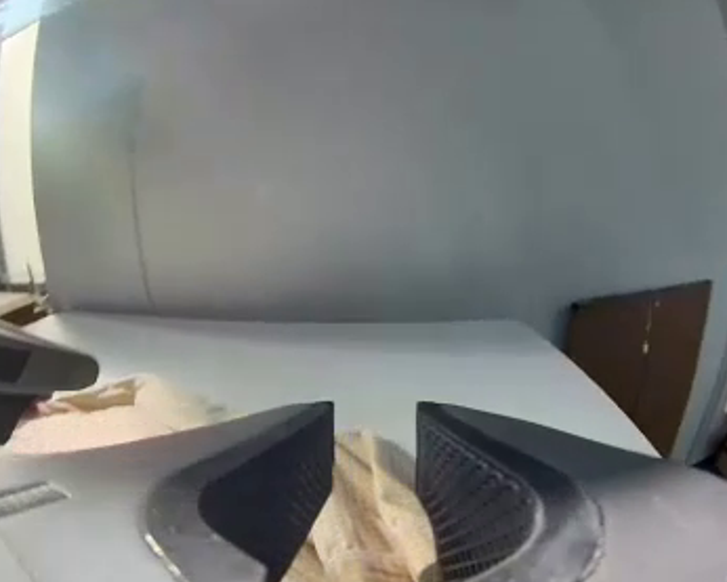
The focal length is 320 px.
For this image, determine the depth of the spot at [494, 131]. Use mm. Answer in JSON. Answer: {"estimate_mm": 616}
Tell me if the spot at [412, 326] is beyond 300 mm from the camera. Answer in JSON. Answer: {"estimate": true}
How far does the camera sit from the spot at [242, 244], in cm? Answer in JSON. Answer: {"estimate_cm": 69.4}
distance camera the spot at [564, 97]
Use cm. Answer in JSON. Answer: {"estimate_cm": 58.8}
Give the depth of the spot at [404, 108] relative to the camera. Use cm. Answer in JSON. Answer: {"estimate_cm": 60.7}
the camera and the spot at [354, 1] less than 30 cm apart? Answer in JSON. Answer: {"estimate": false}
